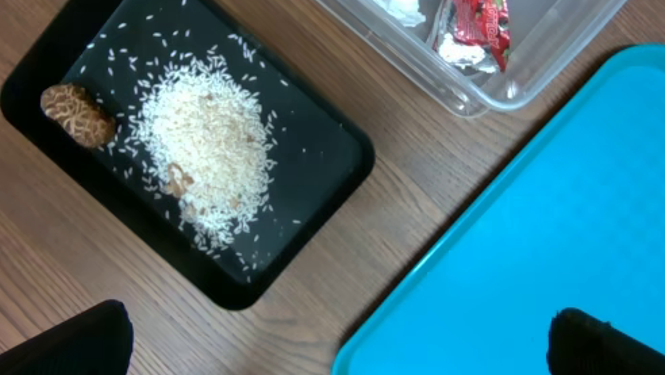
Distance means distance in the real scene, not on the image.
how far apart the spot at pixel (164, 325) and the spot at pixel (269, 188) about 16.3 cm
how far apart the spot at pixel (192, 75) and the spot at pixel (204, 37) about 3.4 cm
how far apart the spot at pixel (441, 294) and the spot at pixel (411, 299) about 2.7 cm
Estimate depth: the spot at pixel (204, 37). about 37.6 cm
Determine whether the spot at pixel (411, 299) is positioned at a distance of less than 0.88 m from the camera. yes
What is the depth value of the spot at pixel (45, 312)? about 42.0 cm
